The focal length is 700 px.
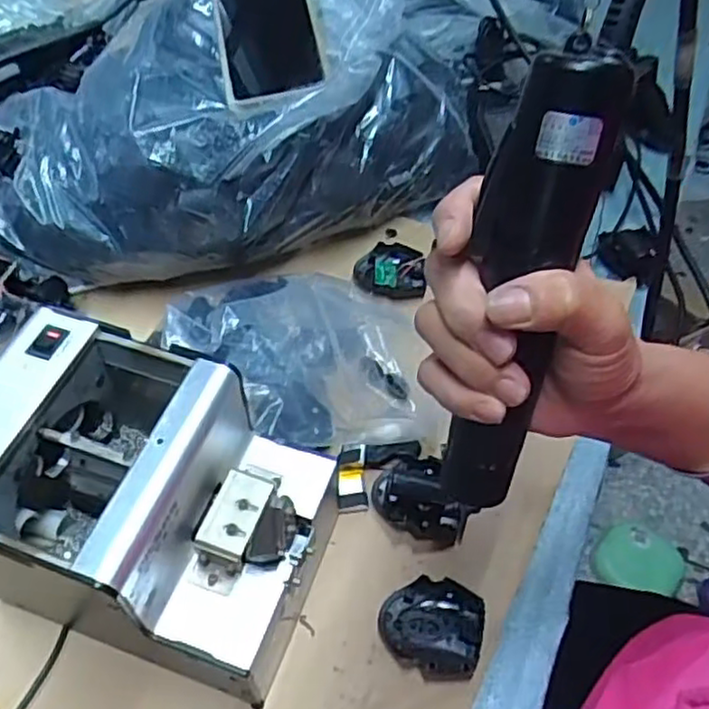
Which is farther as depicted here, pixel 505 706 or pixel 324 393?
pixel 324 393

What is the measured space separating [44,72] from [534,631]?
64.4 cm

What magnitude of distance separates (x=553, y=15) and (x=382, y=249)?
1.039 ft

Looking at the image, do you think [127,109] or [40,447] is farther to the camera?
[127,109]

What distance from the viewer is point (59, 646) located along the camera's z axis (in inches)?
16.05

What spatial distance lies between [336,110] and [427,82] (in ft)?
0.363

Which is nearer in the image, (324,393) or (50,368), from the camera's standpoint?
(50,368)

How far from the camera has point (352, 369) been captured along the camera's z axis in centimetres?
51.6

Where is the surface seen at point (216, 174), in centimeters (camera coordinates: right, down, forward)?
(-9.5, -12.4, 48.4)

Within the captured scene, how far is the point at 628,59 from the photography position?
0.809ft

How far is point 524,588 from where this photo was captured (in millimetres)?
437

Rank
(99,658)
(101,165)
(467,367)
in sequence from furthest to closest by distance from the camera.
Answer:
(101,165) > (99,658) > (467,367)

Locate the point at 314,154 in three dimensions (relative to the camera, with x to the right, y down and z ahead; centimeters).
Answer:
(-3.0, -15.0, 52.5)

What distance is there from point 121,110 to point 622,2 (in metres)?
0.388

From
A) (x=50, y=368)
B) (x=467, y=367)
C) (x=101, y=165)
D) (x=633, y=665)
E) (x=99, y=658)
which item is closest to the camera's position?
(x=467, y=367)

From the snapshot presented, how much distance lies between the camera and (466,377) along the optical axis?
29.3cm

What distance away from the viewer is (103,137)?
0.519 m

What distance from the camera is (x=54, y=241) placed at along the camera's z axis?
552mm

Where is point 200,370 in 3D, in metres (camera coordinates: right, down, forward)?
(-0.080, 0.008, 0.363)

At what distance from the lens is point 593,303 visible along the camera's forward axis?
0.266 meters

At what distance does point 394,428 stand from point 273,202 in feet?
0.624

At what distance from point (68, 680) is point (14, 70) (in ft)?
1.850

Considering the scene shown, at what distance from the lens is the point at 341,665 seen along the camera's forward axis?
41.0 centimetres
